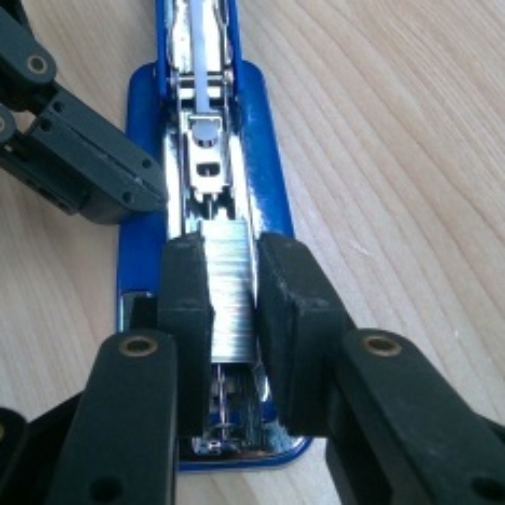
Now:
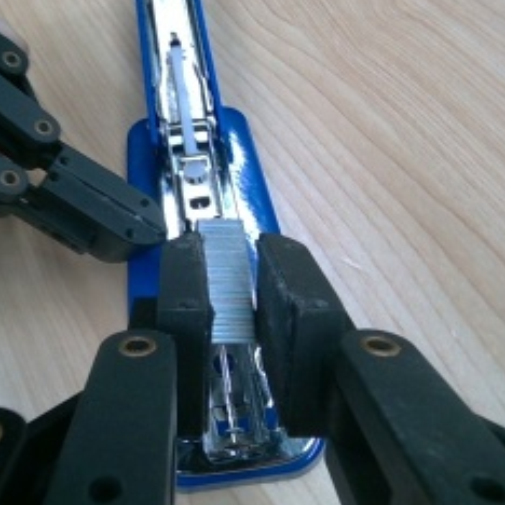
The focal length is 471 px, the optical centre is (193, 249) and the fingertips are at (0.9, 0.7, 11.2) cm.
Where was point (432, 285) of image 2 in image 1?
[441, 281]
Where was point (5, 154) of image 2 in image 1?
out of view
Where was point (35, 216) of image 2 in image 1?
[21, 169]
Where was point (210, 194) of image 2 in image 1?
[220, 161]
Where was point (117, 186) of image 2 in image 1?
[117, 142]
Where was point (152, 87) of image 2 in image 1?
[164, 28]
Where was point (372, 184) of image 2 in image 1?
[390, 164]
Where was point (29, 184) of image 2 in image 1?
[15, 130]
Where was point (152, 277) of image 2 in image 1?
[144, 247]
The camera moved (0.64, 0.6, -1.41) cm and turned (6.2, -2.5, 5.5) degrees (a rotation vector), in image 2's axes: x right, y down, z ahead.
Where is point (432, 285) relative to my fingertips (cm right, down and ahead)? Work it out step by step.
In image 1: (441, 281)
Lens distortion: small
Corrected for the turn = (441, 281) rotated by (-6.2, 2.5, -5.5) degrees = (475, 308)
Parallax in x = 475 - 432 = 43 px
Pixels from centre = 475 - 193 = 282 px
Depth = (focal length · move right - pixels from centre · move ahead) / parallax = (471 · 0.64 - 282 · (-1.41)) / 43 = (301.44 - (-397.62)) / 43 = 699.06 / 43 = 16.3 cm
Right of the camera = (x - centre x) · depth / focal length = (432 - 193) · 16.3 / 471 = 8.3 cm
Down from the camera = (y - centre y) · depth / focal length = (285 - 249) · 16.3 / 471 = 1.2 cm
Offset = (right, down, depth) - fingertips = (8.3, 1.2, 16.3) - (0.9, 0.7, 11.2) = (7.4, 0.5, 5.1) cm
Between the fingers? no
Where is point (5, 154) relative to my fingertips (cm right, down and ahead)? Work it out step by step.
In image 1: out of view, so can't triangulate
Depth ≈ 14.3 cm
Right of the camera = (x - centre x) · depth / focal length = (5 - 193) · 14.3 / 471 = -5.7 cm
Down from the camera = (y - centre y) · depth / focal length = (154 - 249) · 14.3 / 471 = -2.9 cm
Offset = (right, down, depth) - fingertips = (-5.7, -2.9, 14.3) - (0.9, 0.7, 11.2) = (-6.6, -3.6, 3.1) cm
Between the fingers? no
